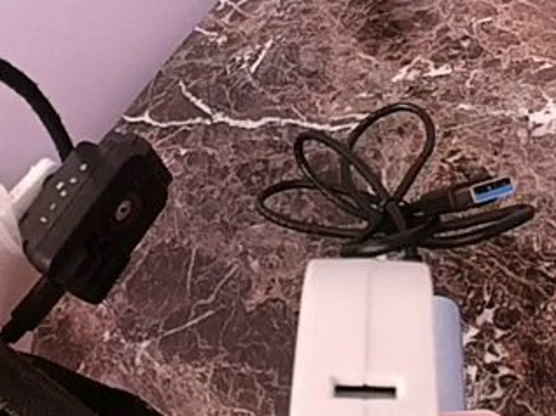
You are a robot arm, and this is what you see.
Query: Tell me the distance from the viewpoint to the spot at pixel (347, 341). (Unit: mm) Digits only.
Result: 77
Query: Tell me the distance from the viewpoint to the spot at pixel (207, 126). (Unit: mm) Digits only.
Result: 496
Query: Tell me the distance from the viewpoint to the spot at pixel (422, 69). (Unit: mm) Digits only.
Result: 404
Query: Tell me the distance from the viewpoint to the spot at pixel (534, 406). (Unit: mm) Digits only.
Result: 249
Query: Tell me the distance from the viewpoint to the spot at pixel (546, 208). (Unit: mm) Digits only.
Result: 299
